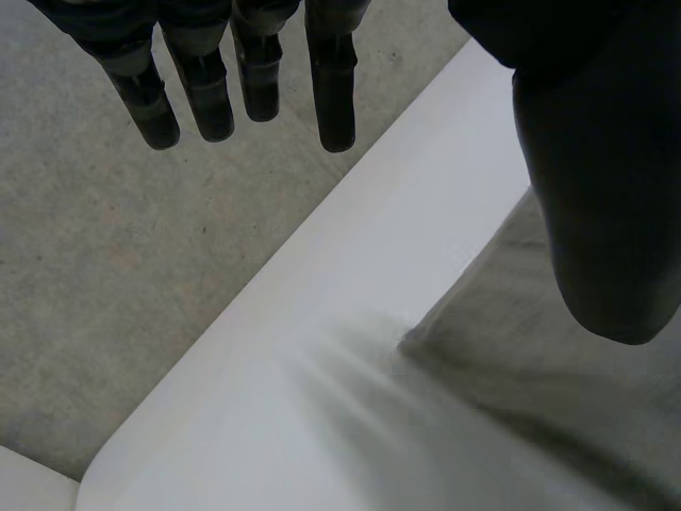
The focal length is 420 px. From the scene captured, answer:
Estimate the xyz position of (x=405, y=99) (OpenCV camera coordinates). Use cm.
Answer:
(11.0, -27.2, 71.1)

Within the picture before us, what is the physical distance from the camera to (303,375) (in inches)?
13.85

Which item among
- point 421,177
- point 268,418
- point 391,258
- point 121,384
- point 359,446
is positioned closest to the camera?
point 359,446

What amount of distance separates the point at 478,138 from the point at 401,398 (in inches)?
12.12

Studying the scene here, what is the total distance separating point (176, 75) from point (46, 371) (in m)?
0.415

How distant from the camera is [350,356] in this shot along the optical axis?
12.87 inches

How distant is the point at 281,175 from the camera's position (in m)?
0.631

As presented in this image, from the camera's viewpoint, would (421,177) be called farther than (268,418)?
Yes

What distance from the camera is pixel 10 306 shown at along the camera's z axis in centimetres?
49.9

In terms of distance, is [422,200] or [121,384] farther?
[121,384]

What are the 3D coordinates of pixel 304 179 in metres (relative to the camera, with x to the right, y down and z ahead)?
(-0.057, -0.124, 0.649)

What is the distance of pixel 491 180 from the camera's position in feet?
1.229

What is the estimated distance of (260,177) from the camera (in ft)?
2.020

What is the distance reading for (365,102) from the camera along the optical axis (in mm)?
679

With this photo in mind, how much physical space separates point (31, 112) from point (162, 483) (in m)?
0.440

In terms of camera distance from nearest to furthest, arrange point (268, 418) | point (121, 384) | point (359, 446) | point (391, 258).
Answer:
point (359, 446) → point (268, 418) → point (391, 258) → point (121, 384)

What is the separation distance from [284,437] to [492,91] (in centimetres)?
45.6

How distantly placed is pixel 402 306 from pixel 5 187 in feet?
1.577

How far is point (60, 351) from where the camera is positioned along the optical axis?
528 millimetres

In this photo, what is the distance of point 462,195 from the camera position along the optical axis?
1.275ft

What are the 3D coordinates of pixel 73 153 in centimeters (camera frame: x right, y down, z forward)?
(-32.8, -12.9, 50.8)

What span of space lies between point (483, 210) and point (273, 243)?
36.5 centimetres
